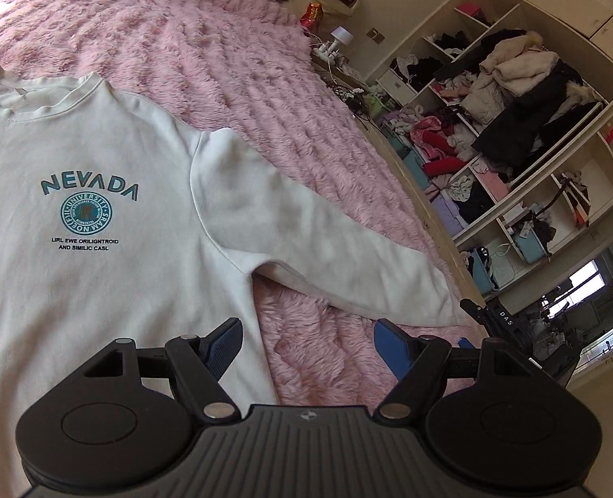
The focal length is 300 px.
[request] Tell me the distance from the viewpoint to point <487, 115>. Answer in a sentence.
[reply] Along the camera's viewing axis, point <487, 115> is 165.2 cm out.
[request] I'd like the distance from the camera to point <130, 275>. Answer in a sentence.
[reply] Point <130, 275> has a depth from the camera of 18.9 cm.
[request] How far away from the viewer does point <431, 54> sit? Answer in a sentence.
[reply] As far as I can tell, point <431, 54> is 221.9 cm from the camera.
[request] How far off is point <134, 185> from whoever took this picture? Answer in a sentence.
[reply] Along the camera's viewing axis, point <134, 185> is 22.8 cm out.
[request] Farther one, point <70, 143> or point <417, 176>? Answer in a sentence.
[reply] From the camera's viewpoint, the farther of point <70, 143> and point <417, 176> is point <417, 176>.
